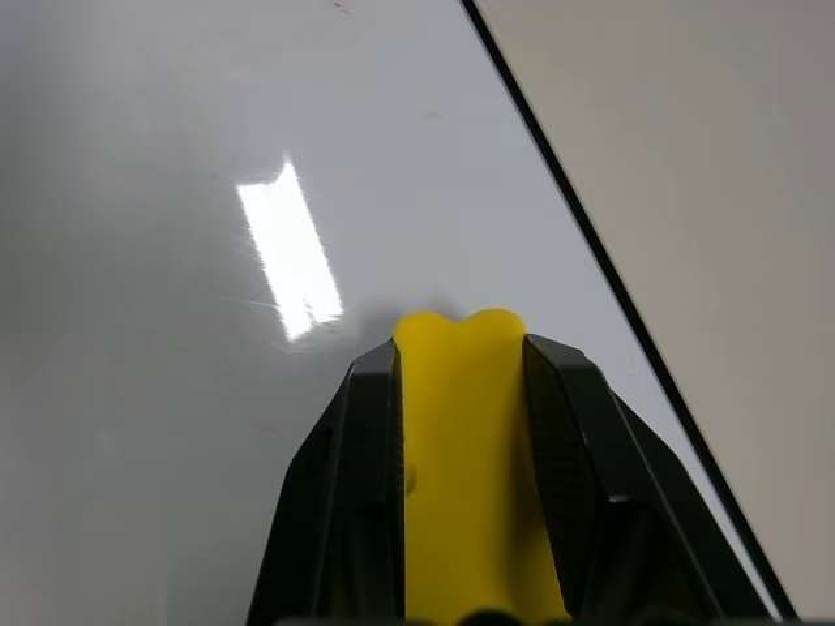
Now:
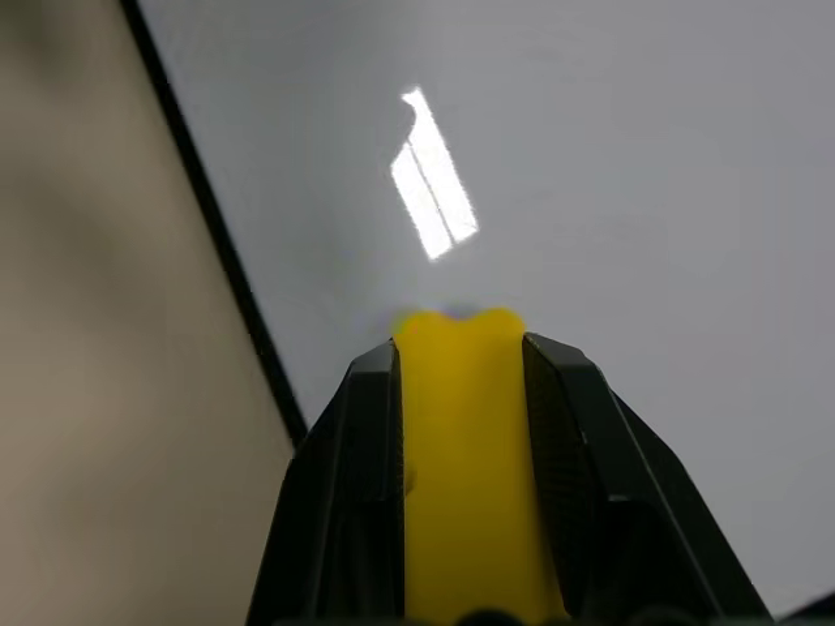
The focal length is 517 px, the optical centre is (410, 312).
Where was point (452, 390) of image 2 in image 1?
moved
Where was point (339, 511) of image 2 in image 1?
on the gripper
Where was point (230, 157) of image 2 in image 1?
out of view
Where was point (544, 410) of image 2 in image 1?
on the gripper
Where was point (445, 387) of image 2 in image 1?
moved
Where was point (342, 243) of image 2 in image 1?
out of view
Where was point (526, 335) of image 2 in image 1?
on the gripper
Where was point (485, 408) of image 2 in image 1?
moved
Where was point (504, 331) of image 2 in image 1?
moved
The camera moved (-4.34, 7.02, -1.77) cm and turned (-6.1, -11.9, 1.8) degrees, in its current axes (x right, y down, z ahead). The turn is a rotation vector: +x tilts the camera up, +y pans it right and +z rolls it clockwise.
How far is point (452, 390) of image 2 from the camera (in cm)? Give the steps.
Same point in image 1: it moved, so can't triangulate
Depth ≈ 9.1 cm
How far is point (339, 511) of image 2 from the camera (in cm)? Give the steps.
Same point in image 1: it moves with the camera, so can't triangulate
Depth ≈ 6.0 cm
